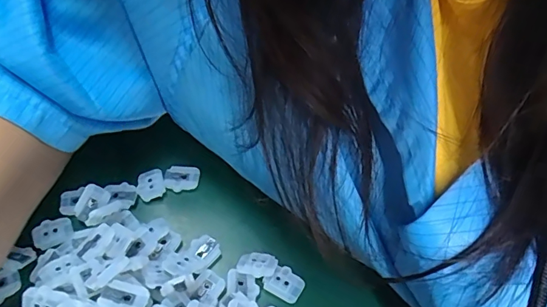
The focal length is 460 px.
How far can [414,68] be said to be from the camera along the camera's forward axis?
18.2 cm

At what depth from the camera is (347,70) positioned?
19.5cm

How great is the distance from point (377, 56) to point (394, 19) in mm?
16

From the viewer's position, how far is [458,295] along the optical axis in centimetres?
17.6

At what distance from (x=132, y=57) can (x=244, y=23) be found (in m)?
0.110

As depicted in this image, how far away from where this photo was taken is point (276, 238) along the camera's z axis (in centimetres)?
27.1

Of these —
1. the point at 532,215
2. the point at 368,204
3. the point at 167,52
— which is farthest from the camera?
the point at 167,52

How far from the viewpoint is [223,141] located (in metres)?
0.254

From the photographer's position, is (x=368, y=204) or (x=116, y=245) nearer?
(x=368, y=204)

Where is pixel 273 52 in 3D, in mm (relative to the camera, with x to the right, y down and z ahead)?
(0, -43, 193)

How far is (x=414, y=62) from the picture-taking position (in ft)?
0.596

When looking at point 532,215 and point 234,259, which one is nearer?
point 532,215

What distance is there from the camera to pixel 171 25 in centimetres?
23.0

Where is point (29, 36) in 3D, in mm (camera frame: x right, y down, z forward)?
(-123, -59, 231)

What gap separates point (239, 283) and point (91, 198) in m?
0.104

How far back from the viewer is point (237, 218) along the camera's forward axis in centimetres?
27.9

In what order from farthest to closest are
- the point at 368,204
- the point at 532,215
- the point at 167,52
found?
the point at 167,52 → the point at 368,204 → the point at 532,215

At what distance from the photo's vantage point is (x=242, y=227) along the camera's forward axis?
27.5 cm

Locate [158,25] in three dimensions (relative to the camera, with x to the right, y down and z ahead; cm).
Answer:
(-5.8, -6.5, 23.3)

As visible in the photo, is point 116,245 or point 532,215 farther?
point 116,245

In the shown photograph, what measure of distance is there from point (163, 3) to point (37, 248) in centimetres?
15.8

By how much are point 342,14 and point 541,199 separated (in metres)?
0.102
